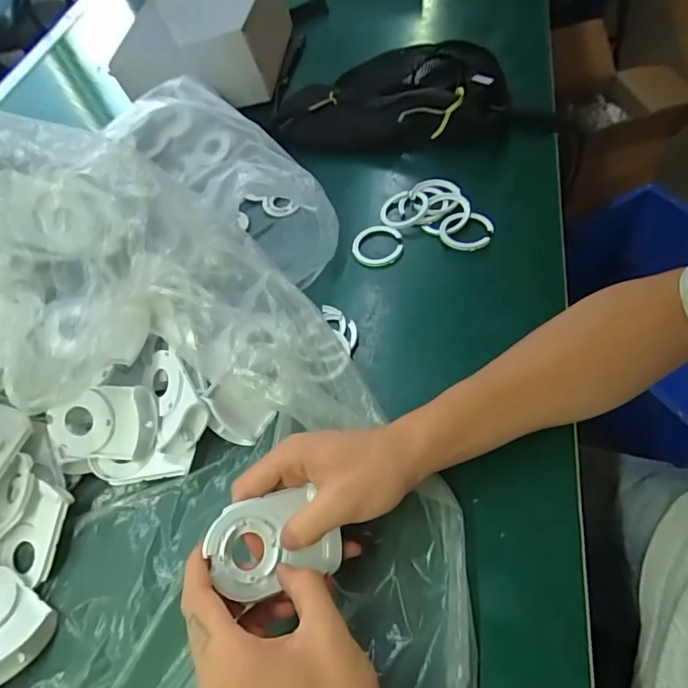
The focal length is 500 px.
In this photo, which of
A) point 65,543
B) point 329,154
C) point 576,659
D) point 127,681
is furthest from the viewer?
point 329,154

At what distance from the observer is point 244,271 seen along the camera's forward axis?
0.44 meters

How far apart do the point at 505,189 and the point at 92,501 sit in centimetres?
51.1

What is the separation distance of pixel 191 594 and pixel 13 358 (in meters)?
0.19

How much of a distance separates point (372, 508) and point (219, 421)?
148mm

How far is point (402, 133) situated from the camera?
557mm

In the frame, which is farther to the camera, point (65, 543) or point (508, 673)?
point (65, 543)

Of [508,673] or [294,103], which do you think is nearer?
[508,673]

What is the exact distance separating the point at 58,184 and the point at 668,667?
2.026ft

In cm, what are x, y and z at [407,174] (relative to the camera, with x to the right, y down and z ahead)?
(7.2, -19.4, 57.1)

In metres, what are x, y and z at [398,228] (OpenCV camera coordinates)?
(0.056, -0.119, 0.511)

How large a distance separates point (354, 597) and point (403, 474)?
92 millimetres

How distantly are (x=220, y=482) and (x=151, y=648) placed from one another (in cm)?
11.6

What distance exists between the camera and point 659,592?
0.43 metres

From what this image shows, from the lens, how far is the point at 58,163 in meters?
0.41

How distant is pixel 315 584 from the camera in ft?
0.92

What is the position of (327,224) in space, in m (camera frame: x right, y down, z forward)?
(-0.016, -0.117, 0.489)

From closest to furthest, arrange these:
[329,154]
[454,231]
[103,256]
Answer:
[103,256] < [454,231] < [329,154]

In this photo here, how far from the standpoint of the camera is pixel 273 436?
0.40m

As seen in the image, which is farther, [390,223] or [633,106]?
[633,106]

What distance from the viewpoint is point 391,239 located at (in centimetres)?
50.6

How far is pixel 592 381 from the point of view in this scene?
1.122 ft

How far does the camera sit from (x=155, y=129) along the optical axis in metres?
0.56
